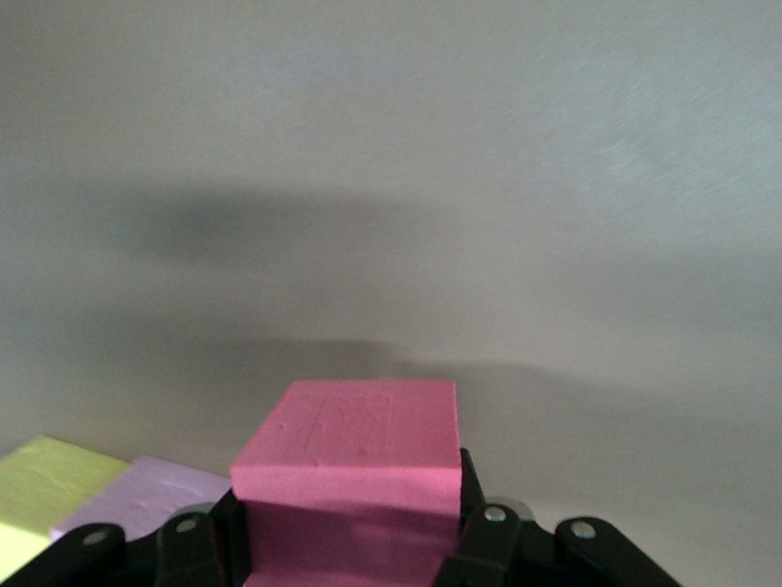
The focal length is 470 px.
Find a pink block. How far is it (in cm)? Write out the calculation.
Pixel: (346, 479)
Edge pixels: (232, 483), (460, 483)
Size in the image = 460 - 232 = 228 px
Physical size ≈ 5.5 cm
Distance from the camera = focal length × physical size / size in the image = 470 × 5.5 / 228 = 11.3 cm
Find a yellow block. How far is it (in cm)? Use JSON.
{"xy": [50, 476], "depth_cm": 24.9}
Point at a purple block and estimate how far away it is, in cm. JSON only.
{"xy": [153, 488], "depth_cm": 24.6}
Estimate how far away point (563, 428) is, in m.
0.229
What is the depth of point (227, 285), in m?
0.237
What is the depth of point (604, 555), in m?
0.096
